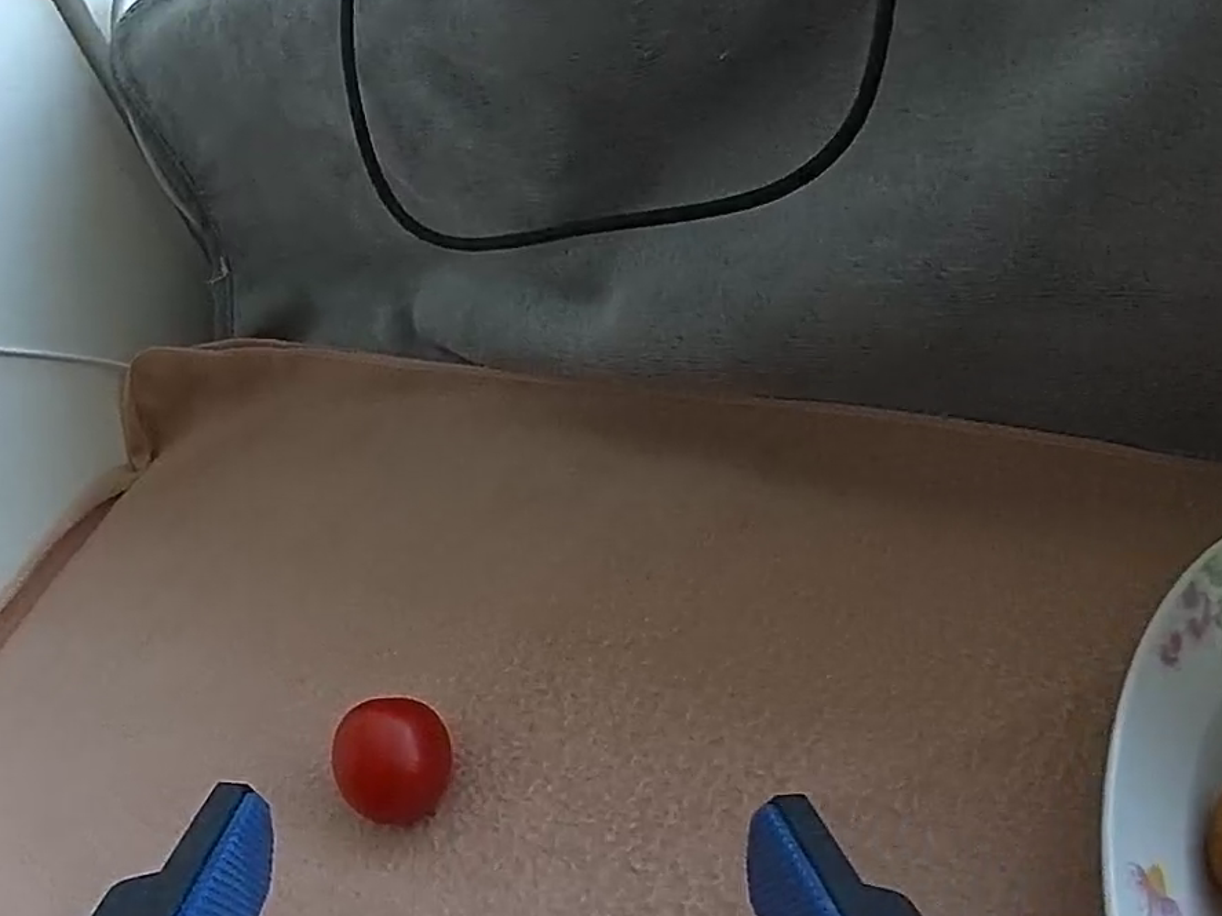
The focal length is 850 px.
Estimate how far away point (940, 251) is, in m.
0.167
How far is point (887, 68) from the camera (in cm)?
15.2
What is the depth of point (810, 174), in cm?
15.9
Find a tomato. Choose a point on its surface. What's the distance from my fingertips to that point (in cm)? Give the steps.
Where the fingertips would meet: at (508, 818), depth ~ 12.9 cm
Tomato: at (393, 744), depth ~ 21.0 cm
Forward = object depth - fingertip depth = 21.0 - 12.9 = 8.1 cm
Right of the fingertips ~ -2.8 cm
Down from the fingertips ~ 0.4 cm
Distance = sqrt(forward**2 + right**2 + down**2) = sqrt(8.1**2 + (-2.8)**2 + 0.4**2) = 8.6 cm
